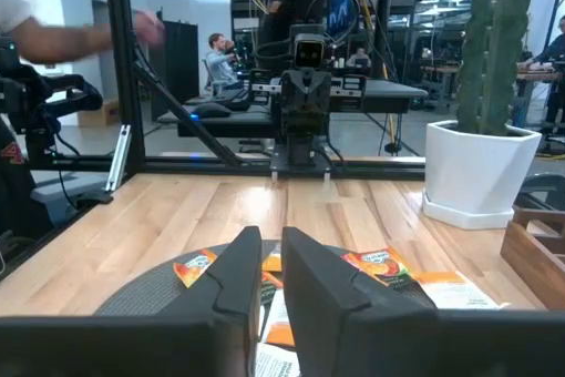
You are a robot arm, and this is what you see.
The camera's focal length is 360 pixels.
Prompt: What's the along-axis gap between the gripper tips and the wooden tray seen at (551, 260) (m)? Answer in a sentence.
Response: Projected onto the approach axis, the distance from the fingertips to the wooden tray seen at (551, 260) comes to 0.213 m.

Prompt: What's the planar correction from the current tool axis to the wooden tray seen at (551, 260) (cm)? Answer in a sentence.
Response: To center the wooden tray seen at (551, 260) on the tool axis, the gripper moves 30.4 cm to the right and 14.5 cm down.

